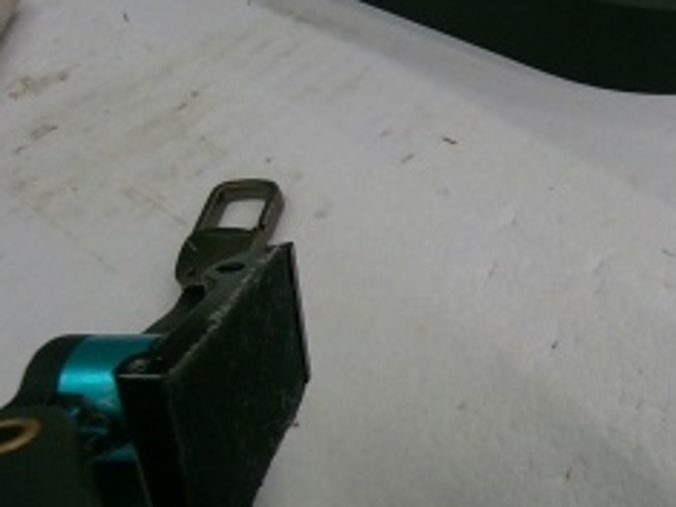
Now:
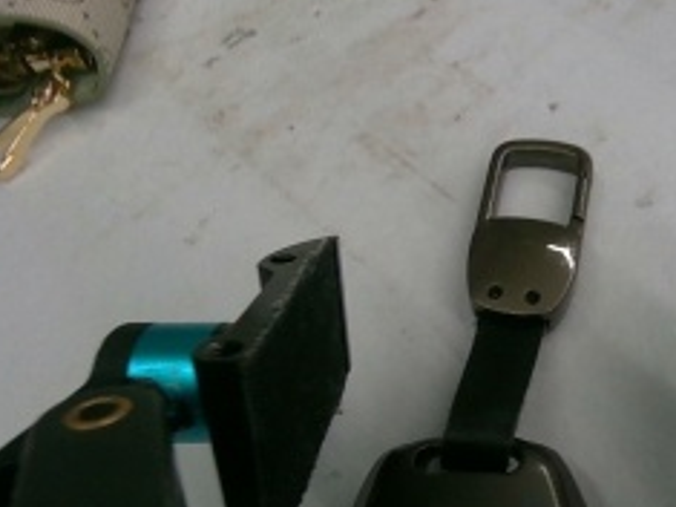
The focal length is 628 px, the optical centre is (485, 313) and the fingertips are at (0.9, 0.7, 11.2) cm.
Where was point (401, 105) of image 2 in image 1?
[159, 167]
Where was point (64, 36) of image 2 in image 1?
out of view
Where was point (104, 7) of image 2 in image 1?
out of view
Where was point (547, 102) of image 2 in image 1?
[265, 157]
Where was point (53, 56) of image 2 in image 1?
out of view
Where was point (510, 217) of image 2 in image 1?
[217, 229]
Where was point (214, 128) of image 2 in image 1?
[15, 193]
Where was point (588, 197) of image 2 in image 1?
[278, 213]
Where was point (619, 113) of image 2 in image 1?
[314, 160]
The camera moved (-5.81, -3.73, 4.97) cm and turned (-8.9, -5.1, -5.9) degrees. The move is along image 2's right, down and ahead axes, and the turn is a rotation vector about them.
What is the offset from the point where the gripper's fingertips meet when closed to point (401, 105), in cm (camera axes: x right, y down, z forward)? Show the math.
Same point in image 1: (159, 167)
Lens distortion: small
Without the rotation = (159, 167) rotated by (8.9, 5.1, 5.9) degrees = (234, 37)
Disparity in x = 234 - 401 = -167 px
Pixels from centre = 234 - 485 = -251 px
Depth = (focal length * move right - pixels from centre * move ahead) / disparity = (628 * (-5.81) - (-251) * 4.97) / (-167) = (-3648.68 - (-1247.47)) / (-167) = -2401.21 / (-167) = 14.4 cm
Right of the camera = (x - centre x) * depth / focal length = (401 - 485) * 14.4 / 628 = -1.9 cm
Down from the camera = (y - centre y) * depth / focal length = (105 - 313) * 14.4 / 628 = -4.8 cm
Offset = (right, down, depth) - fingertips = (-1.9, -4.8, 14.4) - (0.9, 0.7, 11.2) = (-2.8, -5.5, 3.2) cm
Between the fingers? no
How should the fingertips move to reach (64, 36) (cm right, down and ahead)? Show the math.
Same point in image 1: out of view, so can't triangulate
Depth: about 14.1 cm
Right of the camera: about -9.6 cm
Down from the camera: about -6.3 cm
Offset = (right, down, depth) - fingertips = (-9.6, -6.3, 14.1) - (0.9, 0.7, 11.2) = (-10.5, -7.0, 2.9) cm
Between the fingers? no
